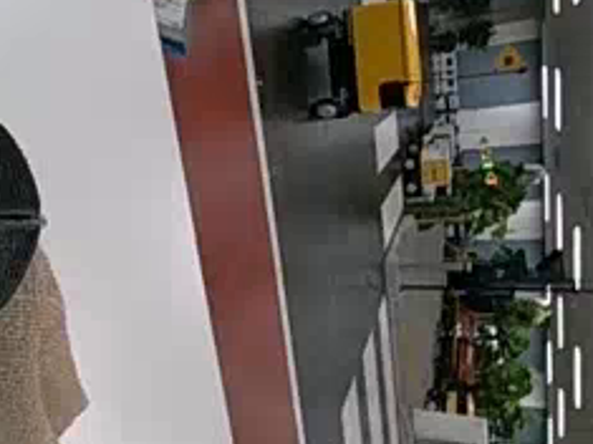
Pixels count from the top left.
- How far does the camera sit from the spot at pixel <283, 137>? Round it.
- 3.44 m
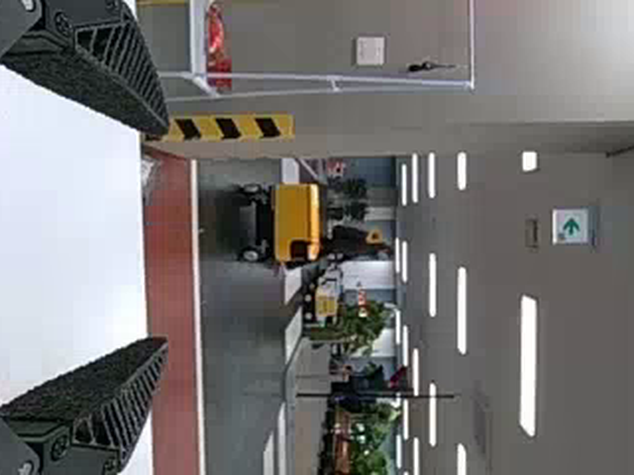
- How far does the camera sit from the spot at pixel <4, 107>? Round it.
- 0.37 m
